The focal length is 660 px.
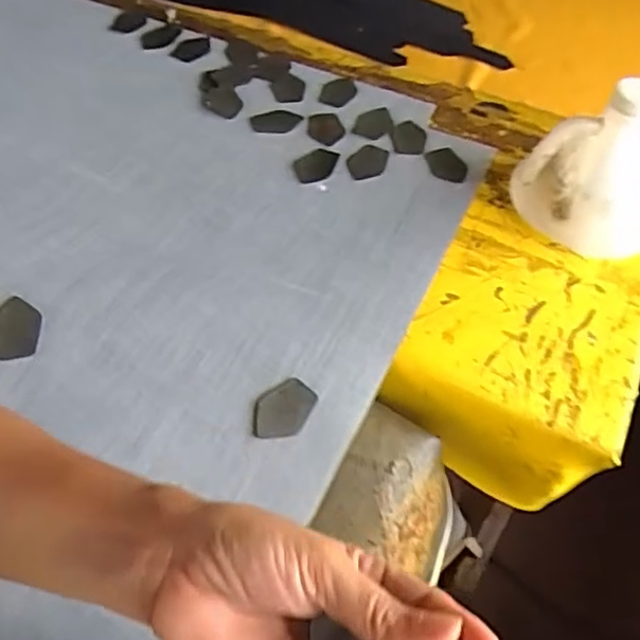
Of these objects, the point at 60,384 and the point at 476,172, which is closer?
the point at 60,384

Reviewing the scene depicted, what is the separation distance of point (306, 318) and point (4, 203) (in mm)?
316

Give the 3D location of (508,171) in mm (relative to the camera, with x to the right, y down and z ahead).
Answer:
(205, -162, 709)

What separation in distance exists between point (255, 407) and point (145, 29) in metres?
0.59

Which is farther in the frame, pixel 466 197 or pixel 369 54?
pixel 369 54

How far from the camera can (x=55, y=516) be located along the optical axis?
30.1 cm

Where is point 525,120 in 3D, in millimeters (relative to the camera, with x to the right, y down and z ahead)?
(237, -231, 750)

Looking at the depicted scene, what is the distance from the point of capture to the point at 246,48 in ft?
2.79

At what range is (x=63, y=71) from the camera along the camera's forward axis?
2.781 ft

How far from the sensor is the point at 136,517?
0.28m

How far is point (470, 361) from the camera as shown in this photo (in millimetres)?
561

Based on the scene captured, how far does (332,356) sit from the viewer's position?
55.7 cm

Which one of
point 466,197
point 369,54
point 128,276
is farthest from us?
point 369,54

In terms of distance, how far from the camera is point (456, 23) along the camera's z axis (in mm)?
866

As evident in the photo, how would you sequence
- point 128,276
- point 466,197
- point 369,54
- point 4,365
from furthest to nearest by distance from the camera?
point 369,54
point 466,197
point 128,276
point 4,365

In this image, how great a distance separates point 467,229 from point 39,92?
1.844 feet

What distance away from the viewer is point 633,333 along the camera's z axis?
583mm

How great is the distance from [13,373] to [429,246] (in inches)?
14.88

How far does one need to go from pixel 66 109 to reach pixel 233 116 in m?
0.21

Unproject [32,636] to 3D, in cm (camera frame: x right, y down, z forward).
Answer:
(-19.0, 20.9, 45.4)

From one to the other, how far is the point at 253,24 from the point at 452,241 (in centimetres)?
45.4

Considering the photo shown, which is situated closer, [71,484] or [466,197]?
[71,484]

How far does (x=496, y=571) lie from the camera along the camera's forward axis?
51.72 inches
